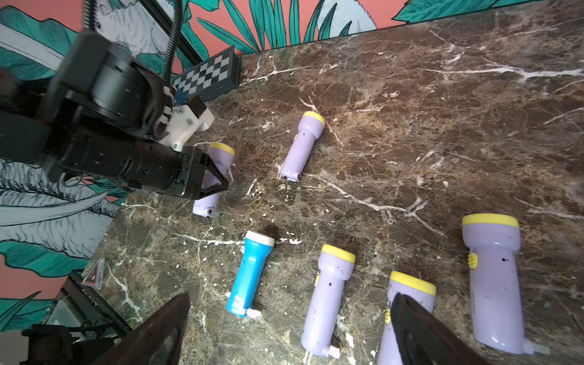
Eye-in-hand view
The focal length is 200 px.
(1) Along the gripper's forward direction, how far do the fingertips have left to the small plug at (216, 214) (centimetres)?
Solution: Roughly 26.6 centimetres.
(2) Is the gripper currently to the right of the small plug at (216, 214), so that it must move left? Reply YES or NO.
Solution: YES.
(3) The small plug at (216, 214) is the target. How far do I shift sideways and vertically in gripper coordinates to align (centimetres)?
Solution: 14.2 centimetres to the left, 13.0 centimetres down.
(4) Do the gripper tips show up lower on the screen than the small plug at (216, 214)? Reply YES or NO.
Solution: YES.
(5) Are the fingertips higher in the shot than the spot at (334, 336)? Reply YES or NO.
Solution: YES.
